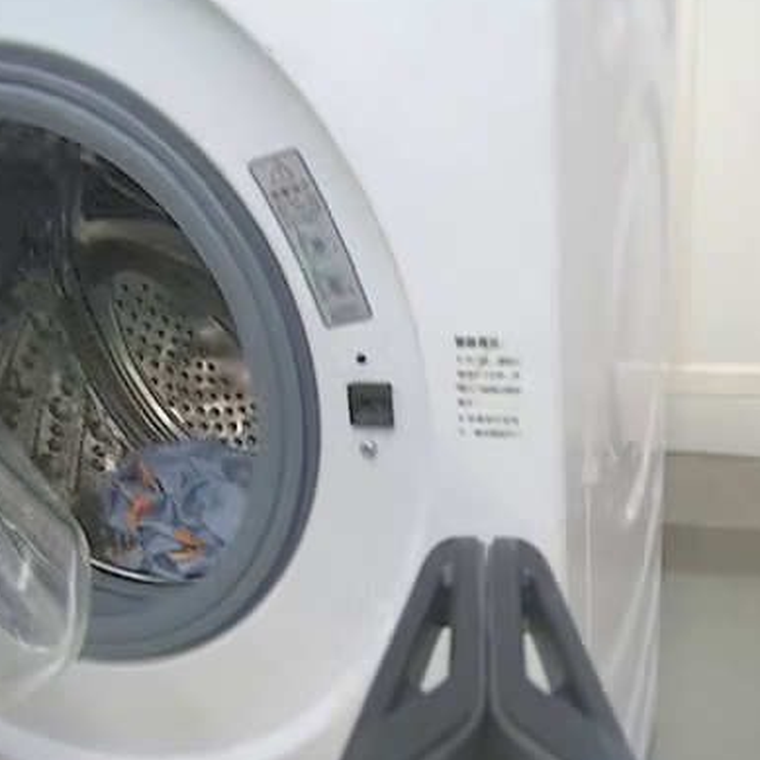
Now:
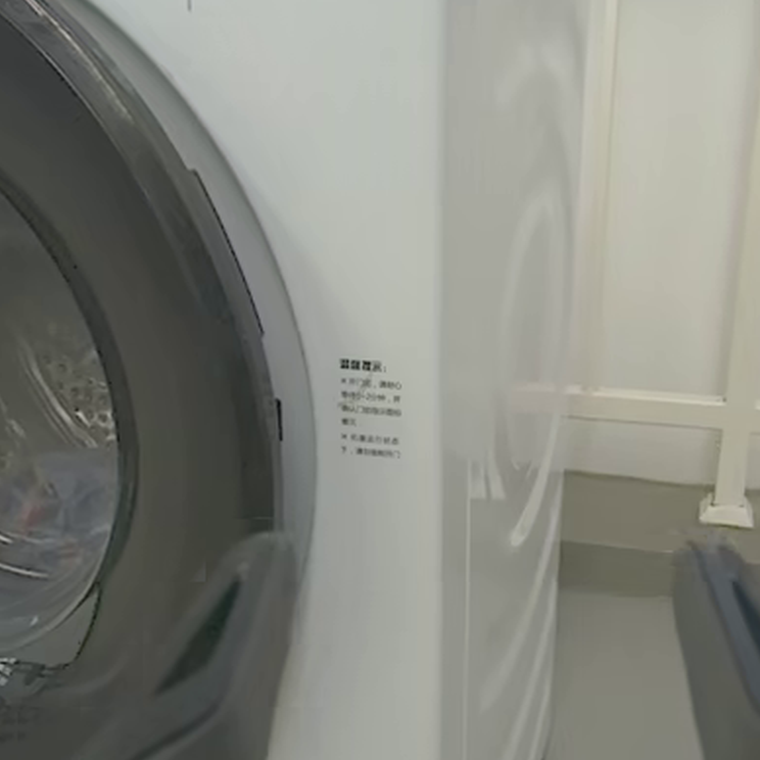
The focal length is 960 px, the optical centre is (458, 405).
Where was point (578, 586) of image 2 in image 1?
[682, 569]
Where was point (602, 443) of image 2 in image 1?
[694, 419]
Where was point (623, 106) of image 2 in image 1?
[705, 69]
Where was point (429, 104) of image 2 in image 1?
[544, 62]
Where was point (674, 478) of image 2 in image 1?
out of view
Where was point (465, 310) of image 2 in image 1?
[582, 280]
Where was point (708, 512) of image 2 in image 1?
out of view
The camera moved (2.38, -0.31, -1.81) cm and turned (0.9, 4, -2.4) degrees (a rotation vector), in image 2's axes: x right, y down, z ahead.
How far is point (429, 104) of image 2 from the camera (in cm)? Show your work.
In image 1: (544, 62)
Lens distortion: small
Without the rotation = (544, 62) rotated by (-0.9, -4, 2.4) degrees = (490, 83)
Parallax in x = 490 - 429 = 61 px
Pixels from centre = 490 - 458 = 32 px
Depth = (focal length * move right - pixels from centre * move ahead) / parallax = (960 * 2.38 - 32 * (-1.81)) / 61 = (2284.8 - (-57.92)) / 61 = 2342.72 / 61 = 38.4 cm
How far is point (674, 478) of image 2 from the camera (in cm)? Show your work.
In image 1: out of view, so can't triangulate
Estimated depth ~ 129.4 cm
